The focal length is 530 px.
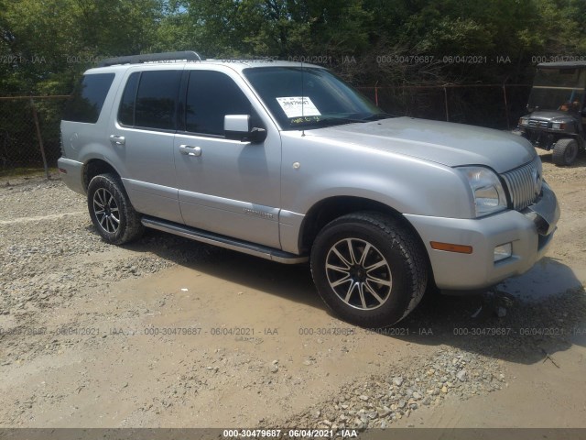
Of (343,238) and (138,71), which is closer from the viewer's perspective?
(343,238)

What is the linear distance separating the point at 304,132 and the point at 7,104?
34.8 feet

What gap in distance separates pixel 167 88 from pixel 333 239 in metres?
2.41

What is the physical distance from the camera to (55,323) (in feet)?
14.0

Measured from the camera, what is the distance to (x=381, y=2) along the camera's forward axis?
52.7ft

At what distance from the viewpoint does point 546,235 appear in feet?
12.6

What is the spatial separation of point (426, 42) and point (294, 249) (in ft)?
43.2

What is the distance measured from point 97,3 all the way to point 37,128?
14.3ft

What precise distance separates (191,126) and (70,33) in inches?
402

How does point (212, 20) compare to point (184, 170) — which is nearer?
point (184, 170)

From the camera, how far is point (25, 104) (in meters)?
12.3

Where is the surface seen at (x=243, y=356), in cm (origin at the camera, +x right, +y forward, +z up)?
(-35, 368, -95)

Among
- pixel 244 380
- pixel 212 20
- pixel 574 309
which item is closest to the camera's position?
pixel 244 380

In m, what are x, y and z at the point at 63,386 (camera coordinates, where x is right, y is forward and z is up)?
(-1.50, 3.43, -1.08)

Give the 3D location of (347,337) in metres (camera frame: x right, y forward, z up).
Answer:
(0.40, 3.85, -0.86)

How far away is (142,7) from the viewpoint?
47.3 ft

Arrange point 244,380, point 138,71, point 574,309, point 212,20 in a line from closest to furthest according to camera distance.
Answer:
point 244,380 < point 574,309 < point 138,71 < point 212,20

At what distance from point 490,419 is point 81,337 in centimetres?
294

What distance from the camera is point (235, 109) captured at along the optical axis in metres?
4.51

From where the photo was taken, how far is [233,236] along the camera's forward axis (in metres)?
4.68

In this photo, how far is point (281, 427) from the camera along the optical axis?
2953mm

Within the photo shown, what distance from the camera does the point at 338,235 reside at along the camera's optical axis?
3895mm
